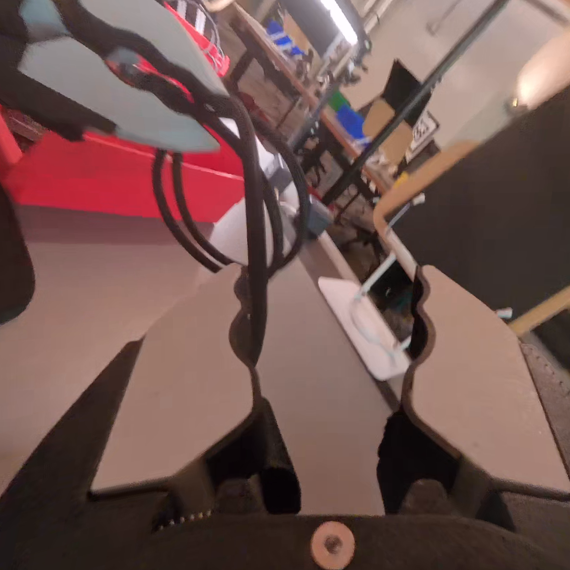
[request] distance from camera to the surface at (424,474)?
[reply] Its depth is about 7.1 centimetres.
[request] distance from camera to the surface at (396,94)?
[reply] Its depth is about 201.6 centimetres.
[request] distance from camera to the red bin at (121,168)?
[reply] Its depth is about 41.4 centimetres.
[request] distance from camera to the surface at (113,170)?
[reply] Its depth is about 41.0 centimetres.
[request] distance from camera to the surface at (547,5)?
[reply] Its depth is about 382.9 centimetres.
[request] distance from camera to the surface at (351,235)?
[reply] Its depth is about 344.3 centimetres.
